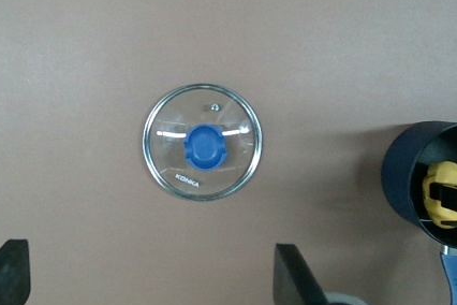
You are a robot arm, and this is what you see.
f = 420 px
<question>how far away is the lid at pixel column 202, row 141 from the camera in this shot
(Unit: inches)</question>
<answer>22.1 inches</answer>
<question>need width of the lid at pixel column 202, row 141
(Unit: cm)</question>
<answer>17.2 centimeters</answer>
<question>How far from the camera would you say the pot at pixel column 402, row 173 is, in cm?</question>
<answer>55.6 centimeters</answer>
